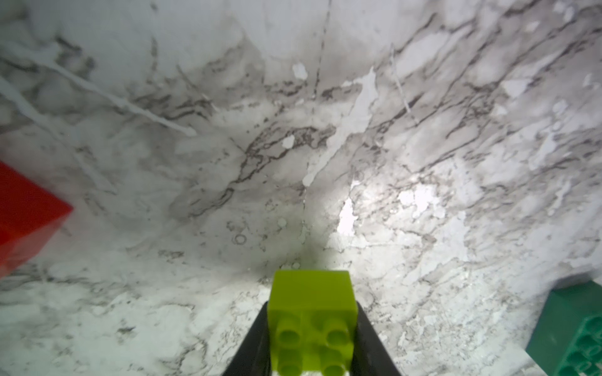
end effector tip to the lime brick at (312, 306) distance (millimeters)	25
